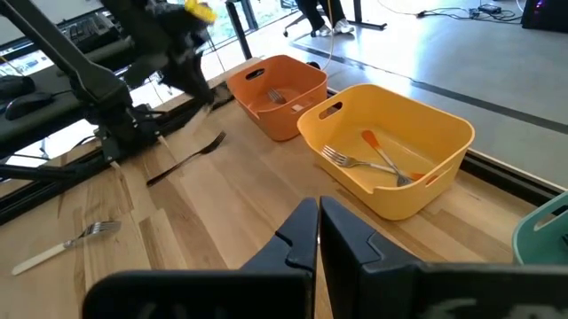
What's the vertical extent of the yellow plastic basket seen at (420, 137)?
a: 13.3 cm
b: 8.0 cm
b
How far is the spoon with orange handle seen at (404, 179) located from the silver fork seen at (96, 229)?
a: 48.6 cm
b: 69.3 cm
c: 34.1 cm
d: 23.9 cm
a
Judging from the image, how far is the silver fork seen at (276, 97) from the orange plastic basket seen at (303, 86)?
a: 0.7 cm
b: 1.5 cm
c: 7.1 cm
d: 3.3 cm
c
